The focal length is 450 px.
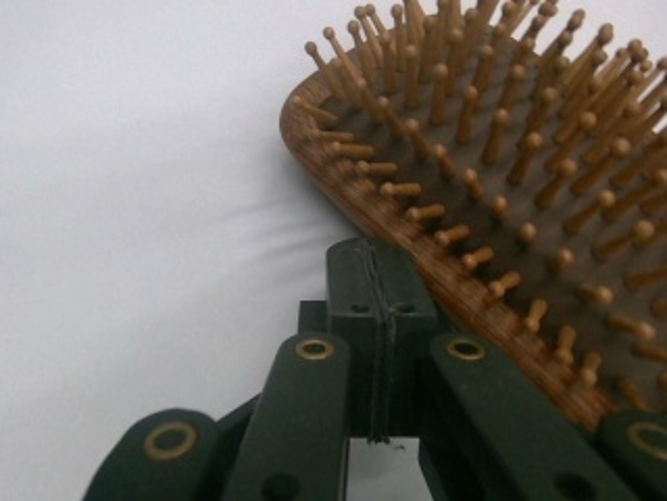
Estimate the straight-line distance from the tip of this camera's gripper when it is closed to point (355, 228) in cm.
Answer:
1.7

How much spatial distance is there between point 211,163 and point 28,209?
0.051 meters

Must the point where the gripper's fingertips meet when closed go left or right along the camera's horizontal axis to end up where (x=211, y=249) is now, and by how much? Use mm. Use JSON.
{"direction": "left", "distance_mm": 38}

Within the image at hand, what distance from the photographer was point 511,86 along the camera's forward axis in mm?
96

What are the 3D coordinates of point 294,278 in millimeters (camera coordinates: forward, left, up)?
(115, 10, -7)

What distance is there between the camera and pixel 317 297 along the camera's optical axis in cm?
11.4

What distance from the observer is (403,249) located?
0.090m

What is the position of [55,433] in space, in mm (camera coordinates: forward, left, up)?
(95, 60, -40)

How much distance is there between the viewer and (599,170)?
0.304 feet

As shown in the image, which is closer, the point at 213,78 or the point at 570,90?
the point at 570,90

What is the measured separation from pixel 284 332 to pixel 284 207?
36 millimetres

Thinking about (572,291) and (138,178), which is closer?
(572,291)

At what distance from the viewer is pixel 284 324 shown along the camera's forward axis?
0.360 ft

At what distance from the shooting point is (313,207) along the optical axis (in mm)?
126

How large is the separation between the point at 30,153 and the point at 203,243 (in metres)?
0.061

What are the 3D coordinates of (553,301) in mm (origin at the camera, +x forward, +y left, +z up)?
(88, -42, -10)

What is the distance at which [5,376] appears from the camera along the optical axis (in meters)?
0.099

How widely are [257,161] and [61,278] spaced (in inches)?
2.38

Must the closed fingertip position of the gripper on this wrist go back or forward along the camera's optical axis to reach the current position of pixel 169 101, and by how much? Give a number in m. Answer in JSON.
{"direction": "forward", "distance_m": 0.027}

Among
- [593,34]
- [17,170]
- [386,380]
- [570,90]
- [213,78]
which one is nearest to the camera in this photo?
[386,380]

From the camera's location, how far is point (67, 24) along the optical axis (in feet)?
0.504

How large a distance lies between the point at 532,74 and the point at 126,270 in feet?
0.360

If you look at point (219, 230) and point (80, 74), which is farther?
point (80, 74)

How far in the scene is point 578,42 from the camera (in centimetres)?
16.6

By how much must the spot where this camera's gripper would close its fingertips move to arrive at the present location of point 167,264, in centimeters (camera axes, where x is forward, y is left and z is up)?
(0.2, 4.9, 0.3)

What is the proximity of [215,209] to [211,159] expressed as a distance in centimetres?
1.8

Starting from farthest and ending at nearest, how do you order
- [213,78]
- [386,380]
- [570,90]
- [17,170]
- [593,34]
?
[593,34] > [213,78] > [17,170] > [570,90] > [386,380]
